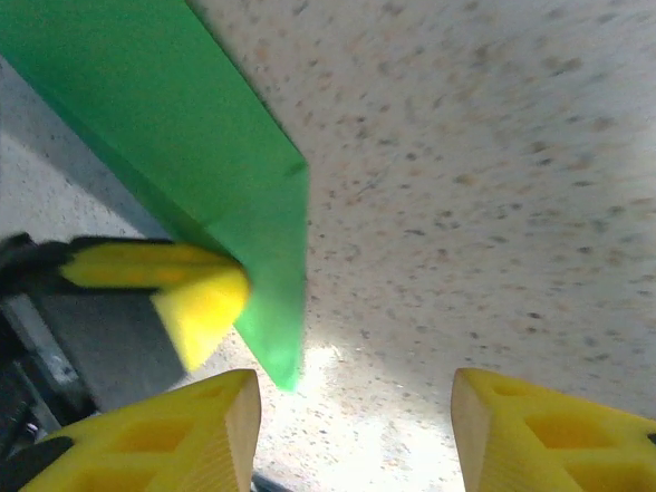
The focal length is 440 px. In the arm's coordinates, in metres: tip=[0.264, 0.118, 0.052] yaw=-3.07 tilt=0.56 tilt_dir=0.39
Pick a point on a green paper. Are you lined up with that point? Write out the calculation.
Green paper: pixel (99, 34)
Spot straight below the gripper: (435, 269)
Gap right in the image: about -0.124 m
Gap up in the image: about 0.053 m
Image right, in the arm's axes = (cos(yaw), sin(yaw)) = (cos(-3.07), sin(-3.07)) = (-0.997, -0.072)
Image up, in the arm's axes = (-sin(yaw), cos(yaw)) = (0.072, -0.997)
Move = gap right * image right + gap up * image up = -0.124 * (-0.997, -0.072) + 0.053 * (0.072, -0.997) = (0.127, -0.044) m
New position = tip + move = (0.264, 0.118) + (0.127, -0.044) = (0.391, 0.074) m
Length of the move = sqrt(0.127^2 + (-0.044)^2) = 0.134 m
Lined up (within 0.02 m)? 0.134 >= 0.02, so no
